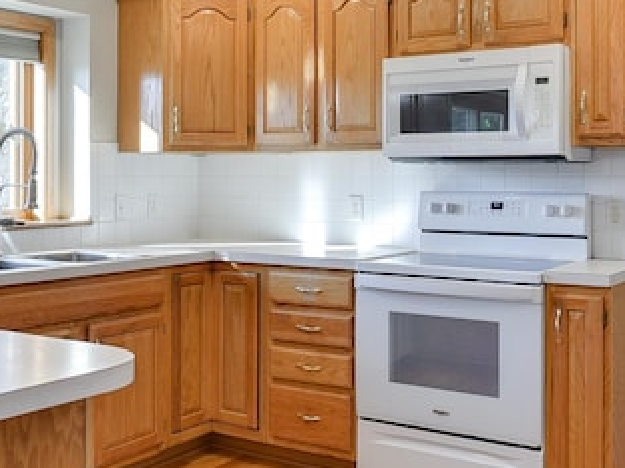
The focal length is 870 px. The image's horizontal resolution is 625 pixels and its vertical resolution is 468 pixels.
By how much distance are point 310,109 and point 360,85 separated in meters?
0.27

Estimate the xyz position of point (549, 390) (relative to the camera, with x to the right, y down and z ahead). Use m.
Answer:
(0.81, 0.53, 2.96)

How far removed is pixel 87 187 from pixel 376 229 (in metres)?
1.33

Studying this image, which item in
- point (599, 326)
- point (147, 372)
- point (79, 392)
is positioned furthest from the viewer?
point (147, 372)

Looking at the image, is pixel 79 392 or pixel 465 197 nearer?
pixel 79 392

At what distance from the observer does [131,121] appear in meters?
4.00

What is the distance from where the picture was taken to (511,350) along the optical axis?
2974 mm

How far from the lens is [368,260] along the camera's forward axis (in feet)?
11.0

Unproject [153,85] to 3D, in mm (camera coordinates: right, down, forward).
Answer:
(-714, -670, 3909)

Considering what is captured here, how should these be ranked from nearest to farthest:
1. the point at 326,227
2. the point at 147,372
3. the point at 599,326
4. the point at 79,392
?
the point at 79,392 < the point at 599,326 < the point at 147,372 < the point at 326,227

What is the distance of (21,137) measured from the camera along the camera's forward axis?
3.87m

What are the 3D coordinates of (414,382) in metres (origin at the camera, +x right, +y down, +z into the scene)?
(0.38, 0.54, 3.21)

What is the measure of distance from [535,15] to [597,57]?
0.95 ft

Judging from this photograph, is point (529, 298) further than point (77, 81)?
No

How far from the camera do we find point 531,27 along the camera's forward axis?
320 cm

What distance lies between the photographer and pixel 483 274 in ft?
9.89

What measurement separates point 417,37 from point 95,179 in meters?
1.59

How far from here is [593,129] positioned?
122 inches

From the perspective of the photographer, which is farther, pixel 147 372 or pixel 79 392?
pixel 147 372

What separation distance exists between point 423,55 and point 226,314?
1349 mm

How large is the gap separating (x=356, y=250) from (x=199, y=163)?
1.15m

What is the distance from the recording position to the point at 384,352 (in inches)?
129

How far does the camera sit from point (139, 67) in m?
3.96
